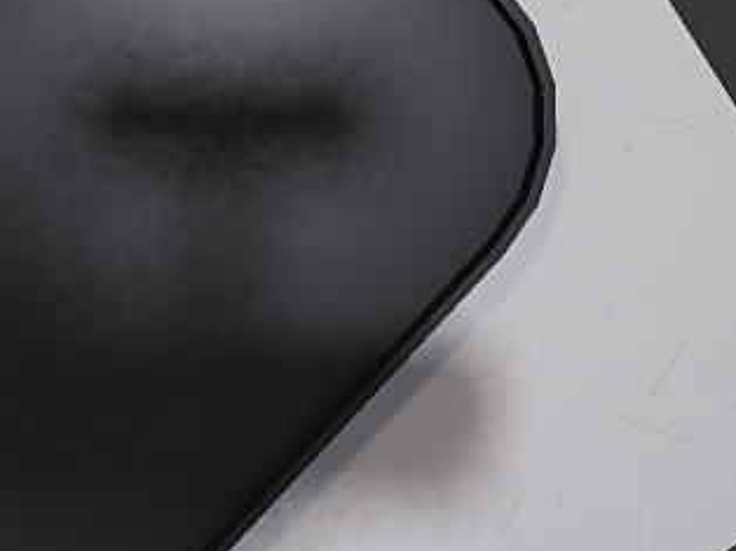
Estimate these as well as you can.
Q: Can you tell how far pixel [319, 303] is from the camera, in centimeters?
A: 23.5
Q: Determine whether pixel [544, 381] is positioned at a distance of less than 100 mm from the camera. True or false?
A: False
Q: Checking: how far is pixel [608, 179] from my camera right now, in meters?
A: 0.242
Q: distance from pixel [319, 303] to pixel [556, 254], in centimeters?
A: 6.3
